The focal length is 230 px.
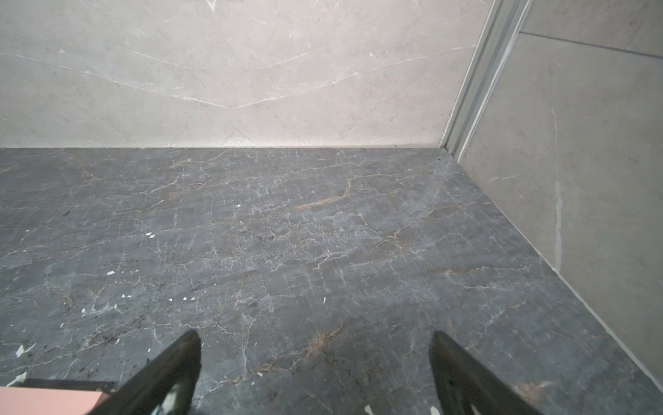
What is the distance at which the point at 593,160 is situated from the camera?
0.279 metres

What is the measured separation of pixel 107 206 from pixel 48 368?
0.196 meters

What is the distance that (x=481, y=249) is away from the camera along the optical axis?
0.943ft

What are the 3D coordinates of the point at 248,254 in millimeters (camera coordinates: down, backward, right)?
(50, -270, -82)

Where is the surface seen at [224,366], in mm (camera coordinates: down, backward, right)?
(120, -190, -77)

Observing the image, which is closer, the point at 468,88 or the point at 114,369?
the point at 114,369

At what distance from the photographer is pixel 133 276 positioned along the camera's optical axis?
24.5 cm

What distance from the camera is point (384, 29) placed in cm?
37.9

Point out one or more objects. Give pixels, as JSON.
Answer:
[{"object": "pink square", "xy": [47, 402]}]

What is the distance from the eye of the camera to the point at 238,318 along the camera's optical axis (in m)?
0.218

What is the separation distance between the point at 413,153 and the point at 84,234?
51.4 centimetres

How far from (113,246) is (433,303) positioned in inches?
14.23

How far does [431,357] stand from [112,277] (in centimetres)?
30.2

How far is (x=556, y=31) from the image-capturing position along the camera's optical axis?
312 mm

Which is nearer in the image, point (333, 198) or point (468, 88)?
point (333, 198)

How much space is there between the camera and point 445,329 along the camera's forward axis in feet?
0.712

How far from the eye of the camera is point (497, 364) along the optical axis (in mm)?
198

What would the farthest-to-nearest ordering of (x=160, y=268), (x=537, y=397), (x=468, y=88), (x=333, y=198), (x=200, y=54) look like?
(x=468, y=88) → (x=200, y=54) → (x=333, y=198) → (x=160, y=268) → (x=537, y=397)
